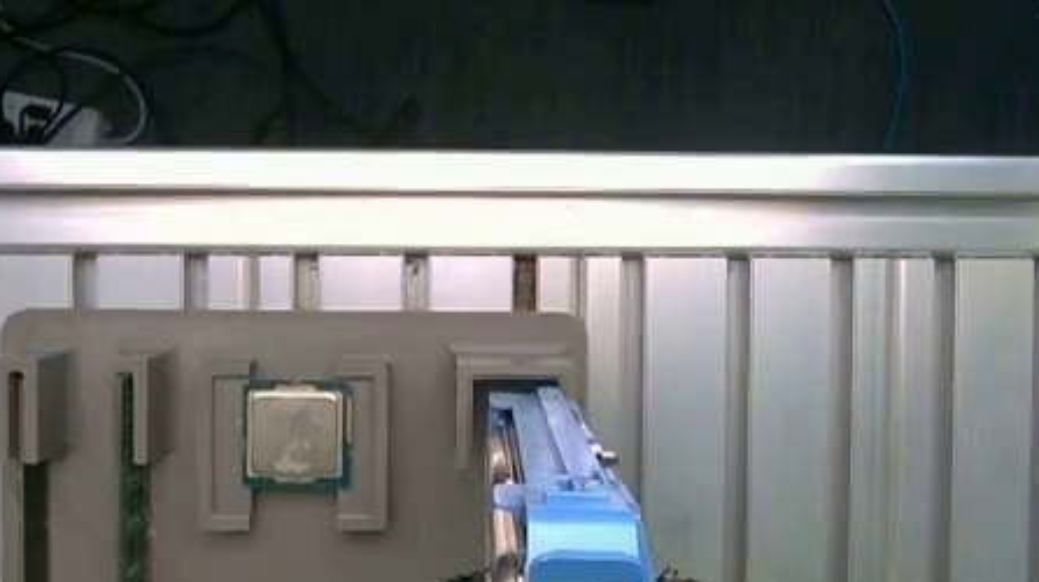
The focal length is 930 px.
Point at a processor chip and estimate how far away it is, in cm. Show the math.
Pixel: (294, 422)
Edges: (295, 382), (295, 487)
Size in the image = 487 - 382 = 105 px
Physical size: about 3.6 cm
Distance from the camera = focal length * physical size / size in the image = 930 * 3.6 / 105 = 31.9 cm
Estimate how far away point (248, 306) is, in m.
0.329
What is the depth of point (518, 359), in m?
0.319
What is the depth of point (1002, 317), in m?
0.347
